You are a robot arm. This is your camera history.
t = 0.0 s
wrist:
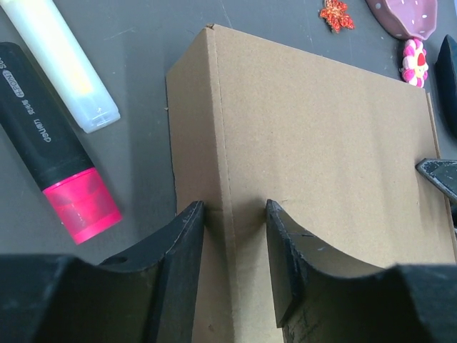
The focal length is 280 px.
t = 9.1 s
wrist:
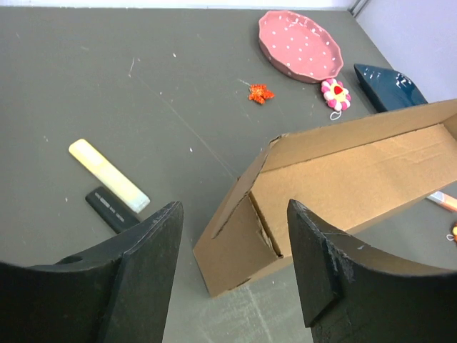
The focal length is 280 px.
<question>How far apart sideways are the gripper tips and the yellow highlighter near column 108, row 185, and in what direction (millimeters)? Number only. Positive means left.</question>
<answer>149</answer>
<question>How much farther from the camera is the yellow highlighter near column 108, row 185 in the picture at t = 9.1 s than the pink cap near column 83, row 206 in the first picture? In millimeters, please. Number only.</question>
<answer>192</answer>
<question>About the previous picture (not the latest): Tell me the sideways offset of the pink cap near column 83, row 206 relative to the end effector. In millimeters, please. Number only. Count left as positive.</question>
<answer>76</answer>
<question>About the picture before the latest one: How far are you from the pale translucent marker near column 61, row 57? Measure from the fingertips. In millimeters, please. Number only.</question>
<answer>122</answer>
